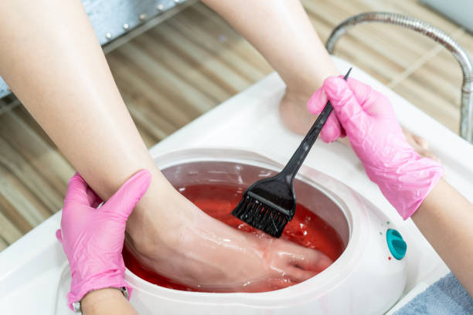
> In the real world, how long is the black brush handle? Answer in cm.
About 13.1 cm.
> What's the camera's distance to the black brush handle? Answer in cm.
About 79.4 cm.
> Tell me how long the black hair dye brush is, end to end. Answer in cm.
About 19.6 cm.
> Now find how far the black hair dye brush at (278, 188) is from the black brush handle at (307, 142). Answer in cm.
About 6.0 cm.
